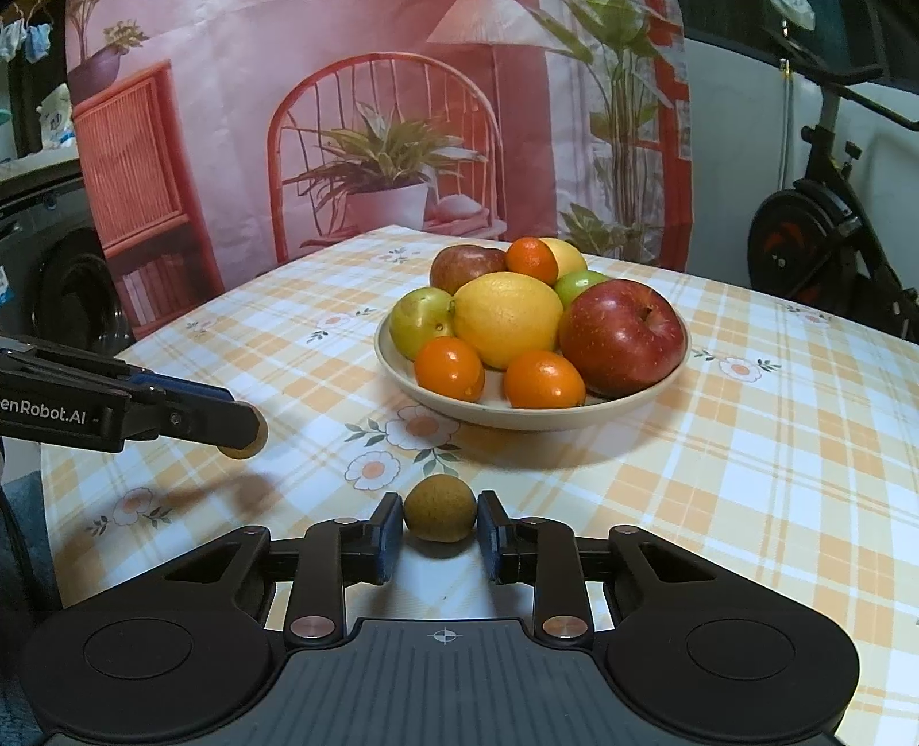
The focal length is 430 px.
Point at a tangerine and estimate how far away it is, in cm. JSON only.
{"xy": [448, 366], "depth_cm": 21.5}
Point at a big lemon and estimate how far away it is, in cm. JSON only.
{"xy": [505, 314], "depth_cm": 22.1}
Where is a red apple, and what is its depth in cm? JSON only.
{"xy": [620, 333], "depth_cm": 18.5}
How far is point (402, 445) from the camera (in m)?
0.218
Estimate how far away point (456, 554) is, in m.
0.159
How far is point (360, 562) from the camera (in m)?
0.096
